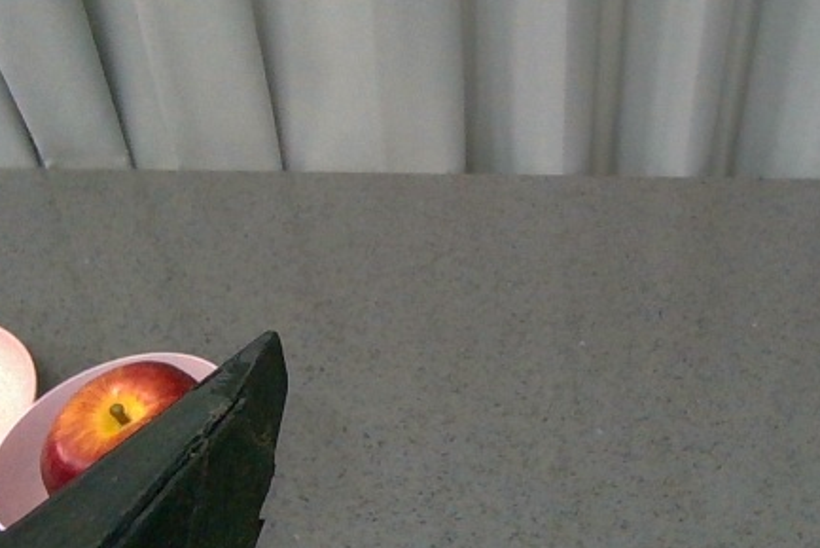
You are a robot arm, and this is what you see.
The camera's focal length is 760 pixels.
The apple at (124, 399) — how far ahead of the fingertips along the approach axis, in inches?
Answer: 7.4 inches.
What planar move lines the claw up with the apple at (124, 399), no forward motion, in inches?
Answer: Left: 7.9 inches and down: 8.1 inches.
